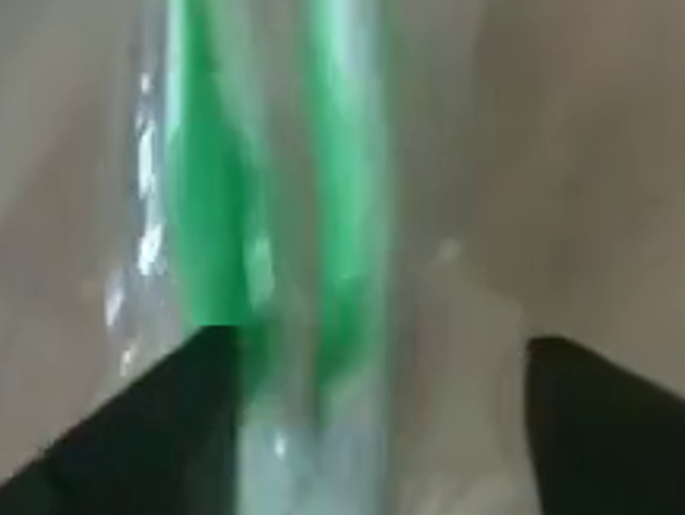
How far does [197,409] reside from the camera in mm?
87

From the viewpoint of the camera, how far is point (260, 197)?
11.4 cm

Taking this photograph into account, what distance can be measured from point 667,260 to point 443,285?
24mm

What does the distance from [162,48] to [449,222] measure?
3.7 cm

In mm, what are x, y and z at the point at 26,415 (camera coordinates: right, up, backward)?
(-42, -21, -134)

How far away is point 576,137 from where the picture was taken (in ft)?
0.356

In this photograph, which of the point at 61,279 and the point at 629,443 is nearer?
the point at 629,443

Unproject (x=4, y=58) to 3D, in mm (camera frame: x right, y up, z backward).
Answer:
(-39, 23, -115)

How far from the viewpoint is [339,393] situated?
12.2cm

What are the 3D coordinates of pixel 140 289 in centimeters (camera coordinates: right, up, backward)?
(-2.5, -0.4, -12.4)

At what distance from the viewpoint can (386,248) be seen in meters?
0.114

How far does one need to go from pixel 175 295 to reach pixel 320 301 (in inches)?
0.69

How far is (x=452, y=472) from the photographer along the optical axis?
12.5 cm

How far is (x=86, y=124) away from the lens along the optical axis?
0.383ft

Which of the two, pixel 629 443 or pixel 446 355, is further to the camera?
pixel 446 355

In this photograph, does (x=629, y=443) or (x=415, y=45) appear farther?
(x=415, y=45)

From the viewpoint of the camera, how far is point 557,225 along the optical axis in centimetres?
11.2

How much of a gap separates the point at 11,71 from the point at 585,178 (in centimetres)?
6.6

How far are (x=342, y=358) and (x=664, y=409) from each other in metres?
0.042

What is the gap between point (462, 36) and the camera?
0.106 m
